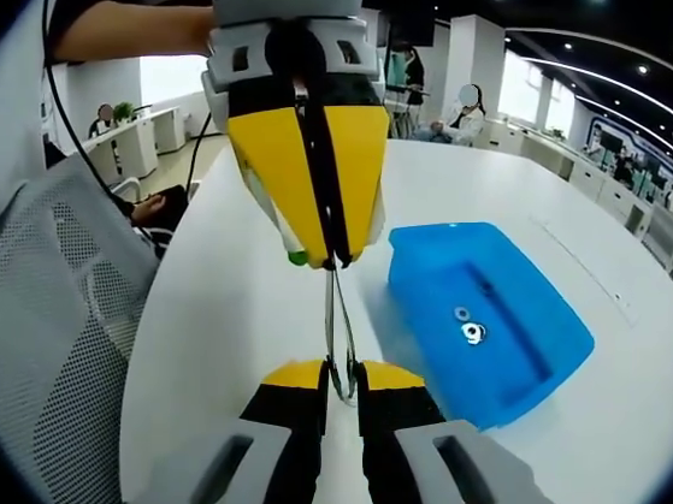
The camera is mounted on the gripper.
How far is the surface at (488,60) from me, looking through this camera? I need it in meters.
Approximately 2.627 m

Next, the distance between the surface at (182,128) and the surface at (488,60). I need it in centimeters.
Approximately 508.1 cm

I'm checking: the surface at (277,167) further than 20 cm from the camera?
No

